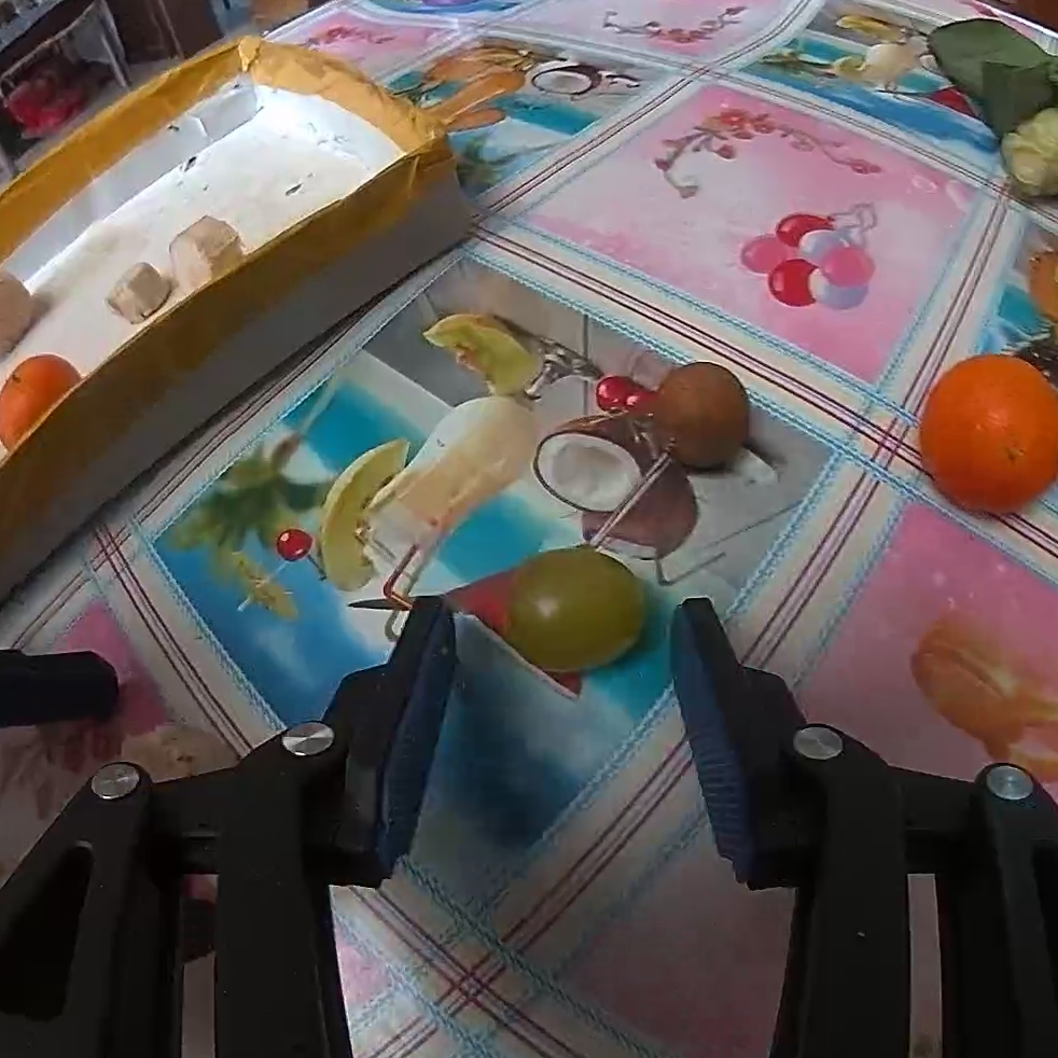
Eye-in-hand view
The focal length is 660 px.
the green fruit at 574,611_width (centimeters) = 2.5
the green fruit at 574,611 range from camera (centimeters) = 11.4
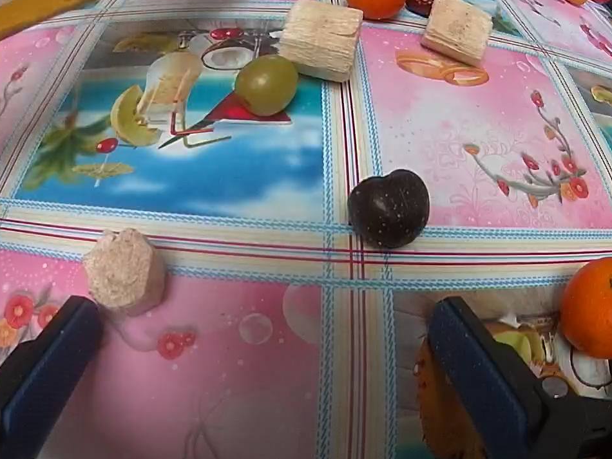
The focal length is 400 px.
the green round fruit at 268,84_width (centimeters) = 2.6
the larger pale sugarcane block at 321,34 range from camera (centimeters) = 14.8
